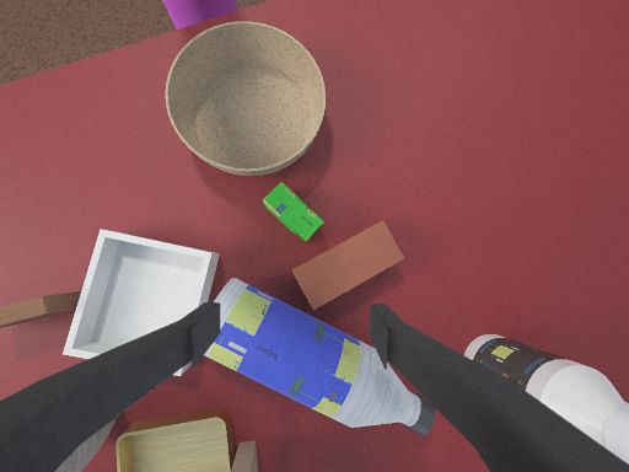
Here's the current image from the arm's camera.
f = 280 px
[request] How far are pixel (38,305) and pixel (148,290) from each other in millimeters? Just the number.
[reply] 76
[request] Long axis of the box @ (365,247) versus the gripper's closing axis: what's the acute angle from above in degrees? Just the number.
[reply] 29
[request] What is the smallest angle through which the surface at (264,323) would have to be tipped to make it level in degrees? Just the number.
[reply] 30
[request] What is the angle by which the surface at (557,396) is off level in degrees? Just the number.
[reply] 54
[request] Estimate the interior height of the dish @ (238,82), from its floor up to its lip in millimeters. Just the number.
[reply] 40
